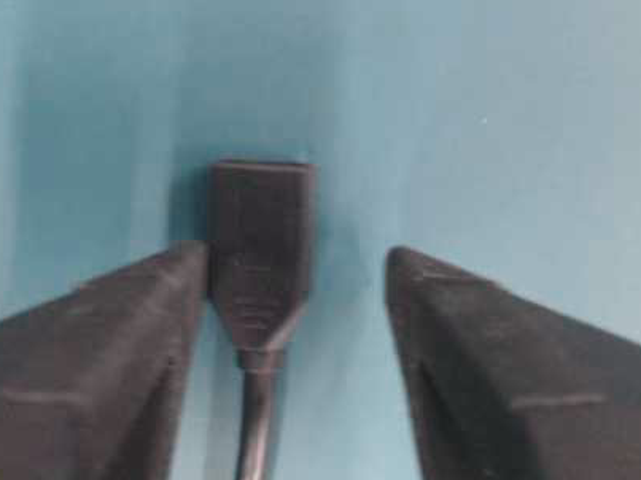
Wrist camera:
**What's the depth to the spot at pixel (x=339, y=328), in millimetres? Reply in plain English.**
From where the picture was taken, the spot at pixel (x=339, y=328) is about 194 mm away.

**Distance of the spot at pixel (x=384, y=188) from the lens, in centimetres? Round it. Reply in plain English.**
The range from the camera to the spot at pixel (x=384, y=188) is 19 cm.

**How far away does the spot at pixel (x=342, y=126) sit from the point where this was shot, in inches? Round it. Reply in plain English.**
The spot at pixel (x=342, y=126) lies at roughly 8 in from the camera.

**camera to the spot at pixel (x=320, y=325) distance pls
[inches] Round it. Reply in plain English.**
The spot at pixel (x=320, y=325) appears at a camera distance of 8 in.

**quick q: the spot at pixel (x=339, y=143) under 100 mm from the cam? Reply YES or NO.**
NO

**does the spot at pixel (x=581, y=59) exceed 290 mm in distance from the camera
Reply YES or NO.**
NO

